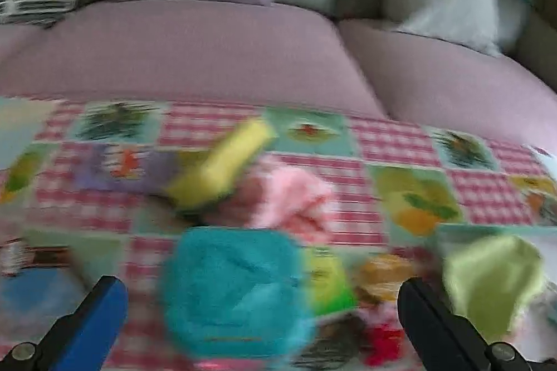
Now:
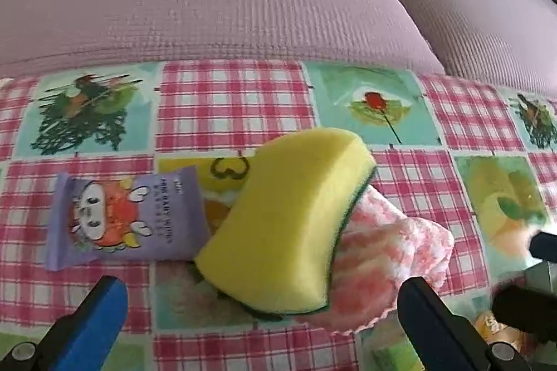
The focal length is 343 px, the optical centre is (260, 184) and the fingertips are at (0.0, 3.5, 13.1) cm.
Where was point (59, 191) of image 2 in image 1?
[92, 158]
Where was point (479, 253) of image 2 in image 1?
[378, 224]
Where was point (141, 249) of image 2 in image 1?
[136, 185]
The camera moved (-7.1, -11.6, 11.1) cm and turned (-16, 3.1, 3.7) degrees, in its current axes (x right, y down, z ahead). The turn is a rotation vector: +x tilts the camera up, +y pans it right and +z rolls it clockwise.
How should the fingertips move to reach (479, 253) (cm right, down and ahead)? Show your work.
Match in image 1: (378, 224)
Lens distortion: too large to triangulate
Estimated depth ≈ 22.7 cm
Right of the camera ≈ 17.3 cm
Down from the camera ≈ 5.4 cm
From the fingertips = (right, down, depth) - fingertips = (17.3, 5.4, 22.7) - (0.0, 3.5, 13.1) = (17.3, 1.9, 9.6) cm
Between the fingers? no
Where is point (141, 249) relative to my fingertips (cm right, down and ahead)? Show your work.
Match in image 1: (136, 185)
Lens distortion: small
Without the rotation = (136, 185) rotated by (16, -3.1, -3.7) degrees = (107, 95)
Parallax in y = 95 - 249 = -154 px
Pixels from centre = 95 - 184 = -89 px
Depth = (focal length × move down - pixels from centre × move ahead) / parallax = (343 × (-11.6) - (-89) × 11.1) / (-154) = (-3978.8 - (-987.9)) / (-154) = -2990.9 / (-154) = 19.4 cm
Right of the camera ≈ -7.1 cm
Down from the camera ≈ 3.9 cm
From the fingertips = (right, down, depth) - fingertips = (-7.1, 3.9, 19.4) - (0.0, 3.5, 13.1) = (-7.1, 0.4, 6.3) cm
Between the fingers? no
